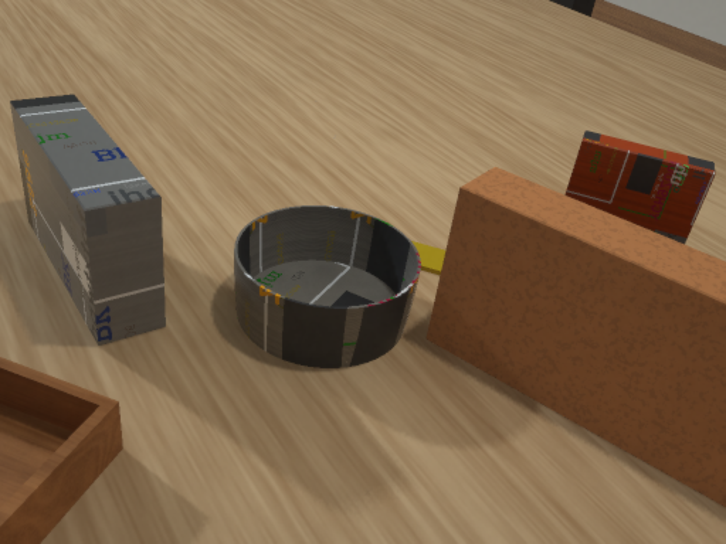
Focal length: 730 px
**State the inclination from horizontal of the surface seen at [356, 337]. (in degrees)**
around 87 deg

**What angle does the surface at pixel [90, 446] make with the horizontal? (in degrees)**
around 90 deg

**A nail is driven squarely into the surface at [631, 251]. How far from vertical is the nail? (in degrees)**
around 1 deg

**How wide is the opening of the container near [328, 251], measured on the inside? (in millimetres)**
around 102 mm

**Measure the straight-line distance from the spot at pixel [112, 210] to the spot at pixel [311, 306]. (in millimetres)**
around 107 mm

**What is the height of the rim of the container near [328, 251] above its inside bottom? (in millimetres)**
around 39 mm

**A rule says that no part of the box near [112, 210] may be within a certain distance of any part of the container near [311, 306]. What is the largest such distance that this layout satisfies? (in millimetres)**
around 38 mm

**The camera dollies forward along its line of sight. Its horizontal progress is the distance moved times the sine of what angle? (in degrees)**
around 56 deg

